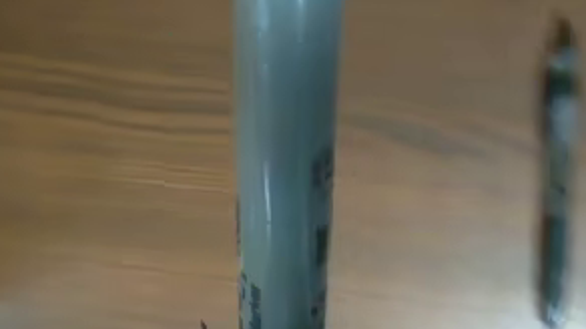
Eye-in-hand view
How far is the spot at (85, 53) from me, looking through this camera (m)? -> Somewhere near 0.321 m.
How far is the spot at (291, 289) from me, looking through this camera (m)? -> Somewhere near 0.081 m.
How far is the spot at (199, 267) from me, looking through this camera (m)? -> Somewhere near 0.333 m.
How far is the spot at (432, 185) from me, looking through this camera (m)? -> Somewhere near 0.316 m.
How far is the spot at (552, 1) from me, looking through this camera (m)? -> Somewhere near 0.298 m.
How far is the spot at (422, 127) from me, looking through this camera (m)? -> Somewhere near 0.312 m.
